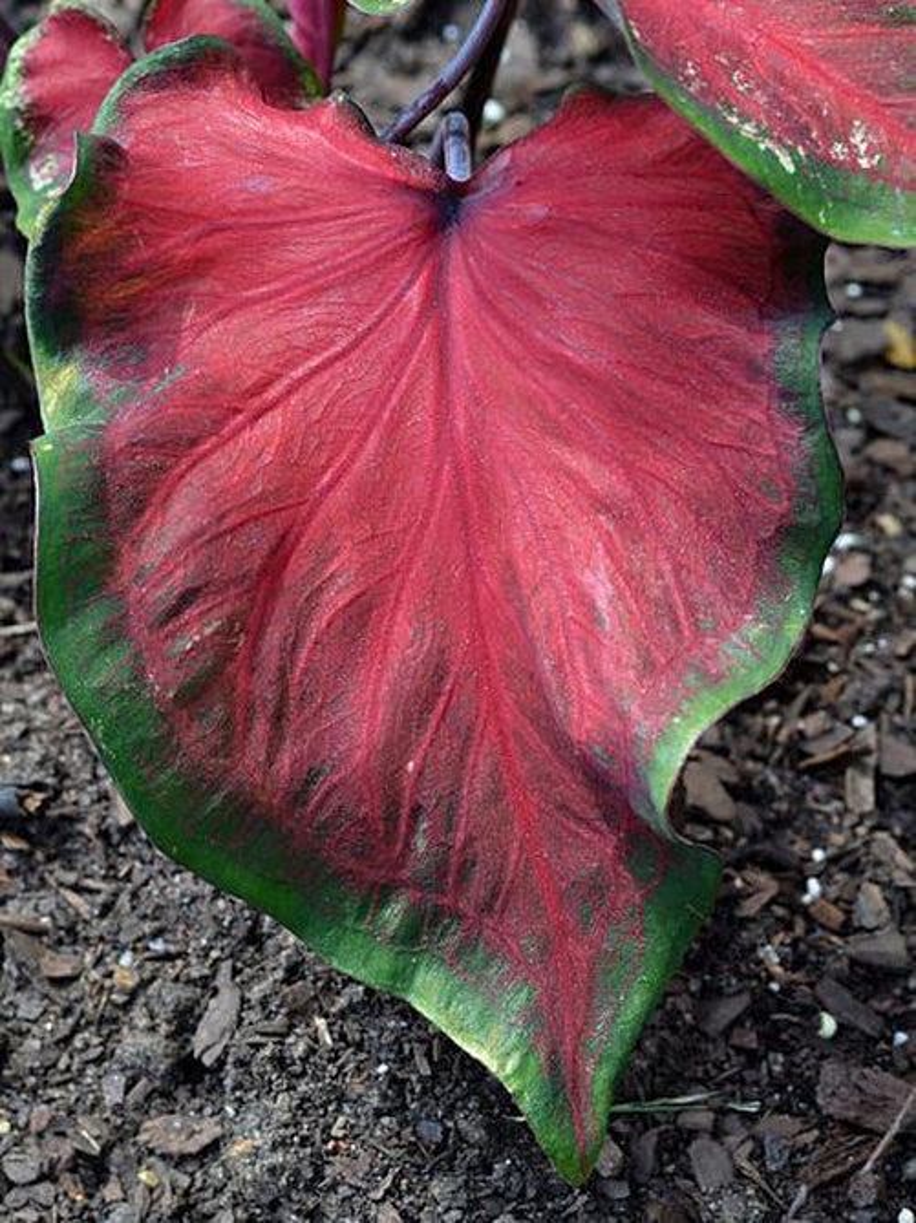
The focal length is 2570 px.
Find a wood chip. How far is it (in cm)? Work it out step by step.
Location: (218, 1019)
Endpoints: (203, 1064), (231, 964)
Apparent size = √((231 - 203)² + (1064 - 964)²) = 104 px
Physical size ≈ 2.7 cm
Distance = focal length · physical size / apparent size = 2570 · 2.7 / 104 = 66.7 cm
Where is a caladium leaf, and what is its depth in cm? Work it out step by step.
Location: (430, 534)
Endpoints: (320, 105), (585, 1174)
Apparent size = √((585 - 320)² + (1174 - 105)²) = 1101 px
Physical size ≈ 24.1 cm
Distance = focal length · physical size / apparent size = 2570 · 24.1 / 1101 = 56.3 cm
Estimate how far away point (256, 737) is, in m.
0.56
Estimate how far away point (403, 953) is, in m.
0.55
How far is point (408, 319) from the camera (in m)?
0.58
